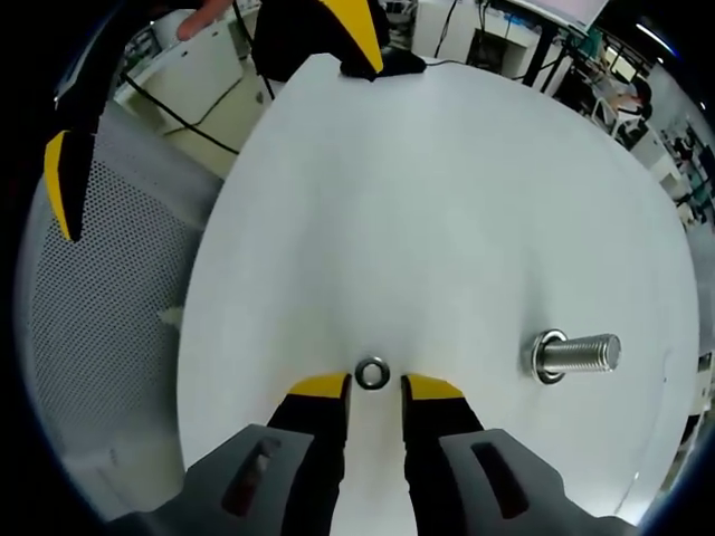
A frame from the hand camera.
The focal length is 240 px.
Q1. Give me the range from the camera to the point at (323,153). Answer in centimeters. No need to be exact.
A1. The depth is 17 cm.

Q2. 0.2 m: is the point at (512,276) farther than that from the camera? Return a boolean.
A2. false

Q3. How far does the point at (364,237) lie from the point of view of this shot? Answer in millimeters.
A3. Looks like 144 mm.

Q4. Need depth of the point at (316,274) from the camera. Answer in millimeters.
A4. Estimated at 138 mm.

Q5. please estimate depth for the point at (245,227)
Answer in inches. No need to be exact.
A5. It's roughly 6 in from the lens.

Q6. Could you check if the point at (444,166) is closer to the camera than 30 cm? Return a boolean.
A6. true

